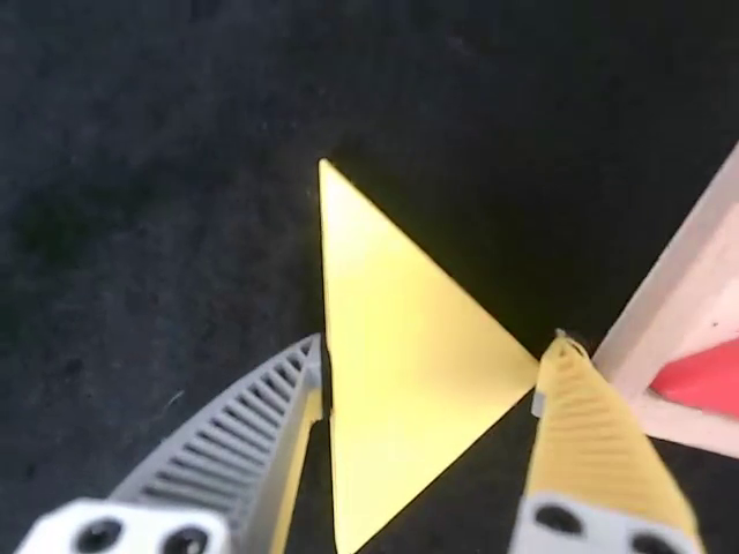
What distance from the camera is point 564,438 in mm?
92

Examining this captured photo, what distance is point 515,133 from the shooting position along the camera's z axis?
0.091 m

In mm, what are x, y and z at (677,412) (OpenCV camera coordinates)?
(71, 31, 117)

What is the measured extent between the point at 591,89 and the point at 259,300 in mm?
72

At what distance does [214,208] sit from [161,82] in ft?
0.075

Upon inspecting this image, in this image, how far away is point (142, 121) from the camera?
91mm

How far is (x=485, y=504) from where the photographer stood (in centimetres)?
13.8

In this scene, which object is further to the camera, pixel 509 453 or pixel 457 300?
pixel 509 453

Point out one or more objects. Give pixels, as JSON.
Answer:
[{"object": "yellow triangle", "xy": [394, 382]}]

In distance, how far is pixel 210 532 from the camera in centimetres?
7.0

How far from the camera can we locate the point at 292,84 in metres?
0.088

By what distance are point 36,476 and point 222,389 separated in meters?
0.058

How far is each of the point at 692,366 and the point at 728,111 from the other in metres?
0.054

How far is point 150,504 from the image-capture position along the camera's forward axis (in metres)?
0.078

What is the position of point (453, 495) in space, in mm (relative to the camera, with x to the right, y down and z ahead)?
(25, 58, 137)

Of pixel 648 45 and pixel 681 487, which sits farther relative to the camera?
pixel 681 487

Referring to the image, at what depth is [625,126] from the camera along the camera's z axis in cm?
9.1

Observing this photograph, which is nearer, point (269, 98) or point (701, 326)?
point (269, 98)
